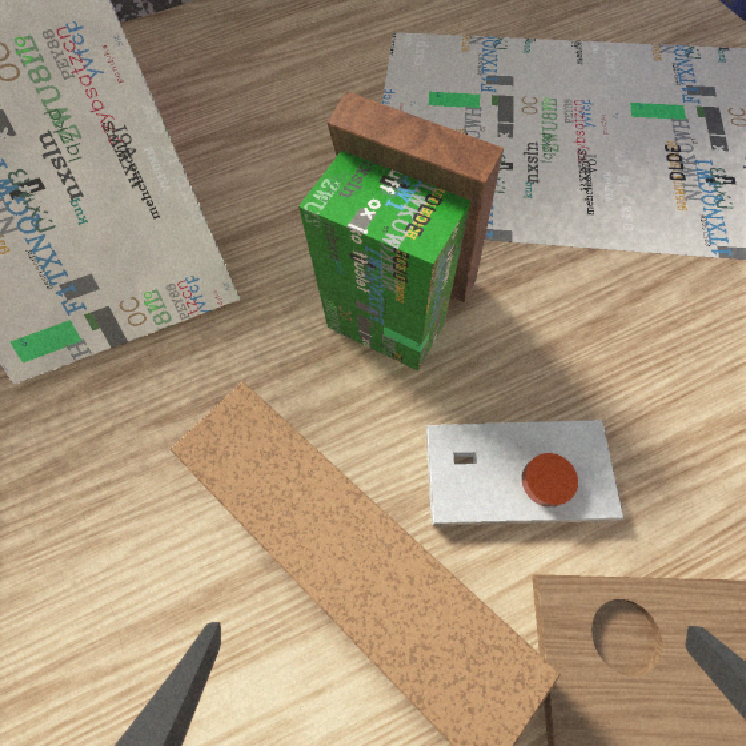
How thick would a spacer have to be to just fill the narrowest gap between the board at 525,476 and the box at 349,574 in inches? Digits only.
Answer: 0.6
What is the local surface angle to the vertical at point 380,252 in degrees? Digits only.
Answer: 0
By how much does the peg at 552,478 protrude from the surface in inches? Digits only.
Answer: 0.3
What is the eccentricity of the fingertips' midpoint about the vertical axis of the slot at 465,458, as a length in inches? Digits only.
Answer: 3.0
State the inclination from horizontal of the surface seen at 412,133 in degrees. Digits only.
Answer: 10
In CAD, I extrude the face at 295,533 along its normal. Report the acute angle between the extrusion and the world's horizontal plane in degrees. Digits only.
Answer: 90
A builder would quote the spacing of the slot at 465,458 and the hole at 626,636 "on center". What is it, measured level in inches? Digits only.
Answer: 4.2
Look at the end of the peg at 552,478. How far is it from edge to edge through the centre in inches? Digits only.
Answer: 1.0
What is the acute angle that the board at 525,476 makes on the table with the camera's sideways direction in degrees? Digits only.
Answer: 1
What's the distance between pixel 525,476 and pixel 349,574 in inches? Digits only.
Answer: 4.0
